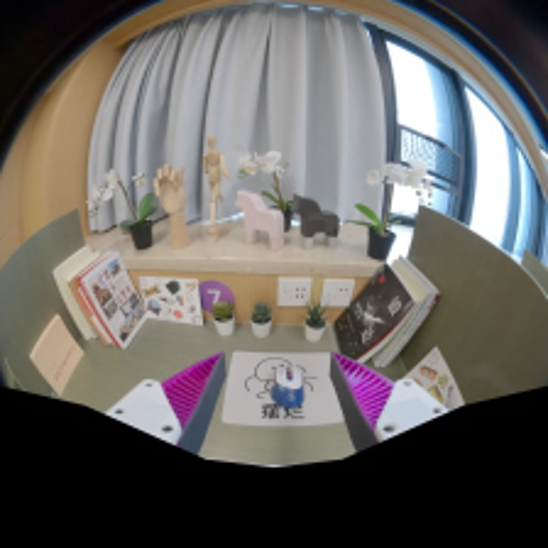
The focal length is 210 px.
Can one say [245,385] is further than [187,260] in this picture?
No

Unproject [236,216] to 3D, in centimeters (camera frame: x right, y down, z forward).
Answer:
(-16.1, -23.8, 86.9)

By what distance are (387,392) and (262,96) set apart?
0.98 meters

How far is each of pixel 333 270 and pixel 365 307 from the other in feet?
0.42

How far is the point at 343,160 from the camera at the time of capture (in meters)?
0.71

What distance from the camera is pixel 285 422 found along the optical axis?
0.36 metres

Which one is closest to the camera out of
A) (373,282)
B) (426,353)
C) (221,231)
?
(426,353)

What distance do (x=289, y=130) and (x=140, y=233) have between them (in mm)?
641

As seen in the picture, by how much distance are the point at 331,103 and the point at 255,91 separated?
0.31m

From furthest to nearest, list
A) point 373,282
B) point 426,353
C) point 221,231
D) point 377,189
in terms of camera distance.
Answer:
point 377,189 → point 221,231 → point 373,282 → point 426,353

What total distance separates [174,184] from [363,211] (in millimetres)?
520

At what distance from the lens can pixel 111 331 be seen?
0.45 metres

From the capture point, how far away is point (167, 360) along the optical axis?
1.566ft

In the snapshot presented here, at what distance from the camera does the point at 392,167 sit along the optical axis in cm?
42.8

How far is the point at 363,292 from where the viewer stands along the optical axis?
0.55 meters

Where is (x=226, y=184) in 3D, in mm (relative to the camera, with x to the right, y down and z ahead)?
(-189, -348, 779)

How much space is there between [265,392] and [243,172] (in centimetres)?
57.4

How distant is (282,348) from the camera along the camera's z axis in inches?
21.49

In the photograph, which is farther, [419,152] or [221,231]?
[419,152]

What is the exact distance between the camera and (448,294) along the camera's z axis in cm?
33.5

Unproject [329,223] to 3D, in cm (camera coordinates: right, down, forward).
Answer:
(15.1, -13.7, 57.1)

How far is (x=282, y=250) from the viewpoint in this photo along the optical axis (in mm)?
585

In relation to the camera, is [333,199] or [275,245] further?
[333,199]
